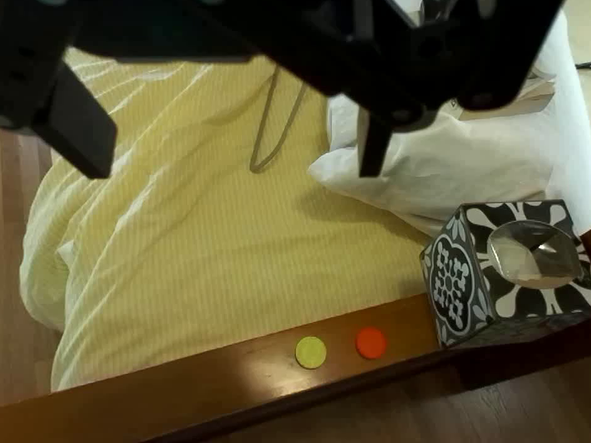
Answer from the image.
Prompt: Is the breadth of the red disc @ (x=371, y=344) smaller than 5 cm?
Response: yes

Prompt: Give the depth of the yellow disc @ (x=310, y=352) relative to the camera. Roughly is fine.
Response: Its depth is about 51 cm.

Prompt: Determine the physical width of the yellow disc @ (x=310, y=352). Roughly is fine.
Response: The yellow disc @ (x=310, y=352): about 4 cm.

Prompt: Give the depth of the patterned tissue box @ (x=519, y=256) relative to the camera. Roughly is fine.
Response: About 47 cm.

